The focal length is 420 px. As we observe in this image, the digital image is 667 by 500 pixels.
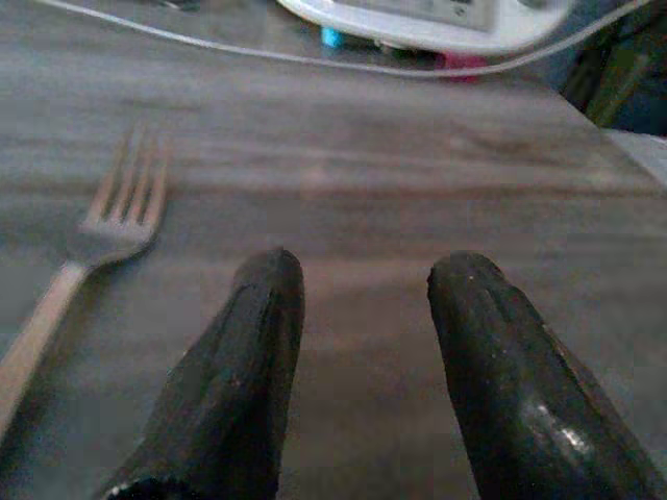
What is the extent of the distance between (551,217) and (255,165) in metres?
0.137

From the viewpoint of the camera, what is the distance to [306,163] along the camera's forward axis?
7.33 inches

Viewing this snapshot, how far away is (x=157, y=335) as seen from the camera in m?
0.114

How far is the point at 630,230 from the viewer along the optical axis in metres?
0.200

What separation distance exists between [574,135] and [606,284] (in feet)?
0.457

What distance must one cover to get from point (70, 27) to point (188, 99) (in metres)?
0.093

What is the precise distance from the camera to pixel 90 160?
0.155m

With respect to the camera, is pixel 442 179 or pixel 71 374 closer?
pixel 71 374

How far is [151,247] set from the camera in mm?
134

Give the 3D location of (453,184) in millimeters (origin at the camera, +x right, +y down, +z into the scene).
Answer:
(56, -28, 198)

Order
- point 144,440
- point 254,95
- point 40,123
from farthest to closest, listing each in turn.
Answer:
point 254,95 → point 40,123 → point 144,440

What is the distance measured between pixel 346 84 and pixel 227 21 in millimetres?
98

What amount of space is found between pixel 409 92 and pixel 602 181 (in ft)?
0.399

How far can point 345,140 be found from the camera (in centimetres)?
20.7

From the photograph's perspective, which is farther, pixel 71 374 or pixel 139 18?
pixel 139 18

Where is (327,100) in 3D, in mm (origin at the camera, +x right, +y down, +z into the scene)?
(-3, -79, 232)

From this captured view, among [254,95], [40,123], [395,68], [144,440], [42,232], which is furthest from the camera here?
[395,68]

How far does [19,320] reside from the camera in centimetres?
10.7

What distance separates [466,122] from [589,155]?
7.7 cm

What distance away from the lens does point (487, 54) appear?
1.002ft

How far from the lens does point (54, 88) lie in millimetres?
187

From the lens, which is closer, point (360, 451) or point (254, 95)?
point (360, 451)

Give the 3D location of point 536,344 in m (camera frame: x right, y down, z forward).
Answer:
(0.031, 0.015, 0.065)
